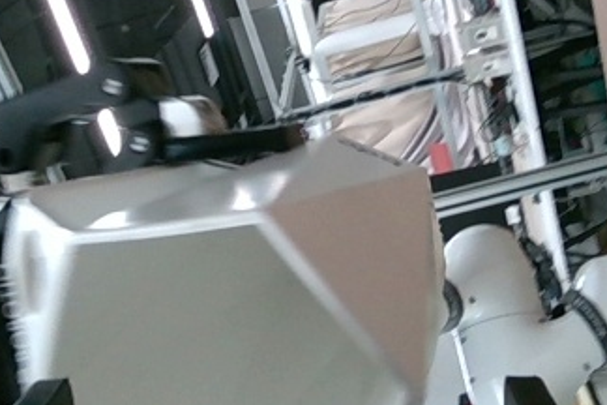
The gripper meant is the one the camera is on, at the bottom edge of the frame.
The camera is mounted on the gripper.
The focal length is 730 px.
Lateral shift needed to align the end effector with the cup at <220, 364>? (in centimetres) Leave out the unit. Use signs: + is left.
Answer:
+1.8
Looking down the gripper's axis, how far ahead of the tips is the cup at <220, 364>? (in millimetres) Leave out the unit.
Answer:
16
